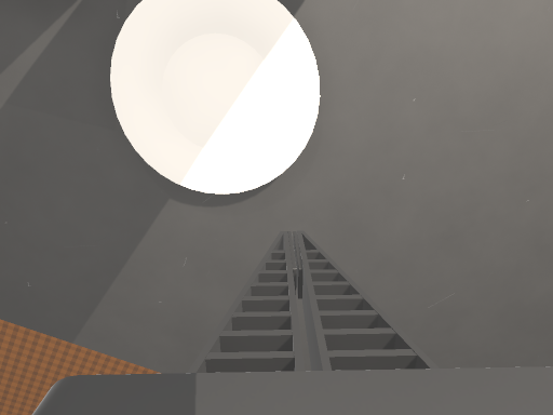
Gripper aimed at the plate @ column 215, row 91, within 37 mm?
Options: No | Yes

No

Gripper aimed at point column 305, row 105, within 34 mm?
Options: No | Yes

No

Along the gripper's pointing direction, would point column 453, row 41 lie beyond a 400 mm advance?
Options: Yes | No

No

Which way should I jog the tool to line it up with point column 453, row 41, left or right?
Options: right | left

right

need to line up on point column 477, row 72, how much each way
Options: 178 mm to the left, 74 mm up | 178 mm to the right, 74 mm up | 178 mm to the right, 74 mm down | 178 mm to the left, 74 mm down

178 mm to the right, 74 mm up

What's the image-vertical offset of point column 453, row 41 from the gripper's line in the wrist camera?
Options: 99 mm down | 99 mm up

99 mm up

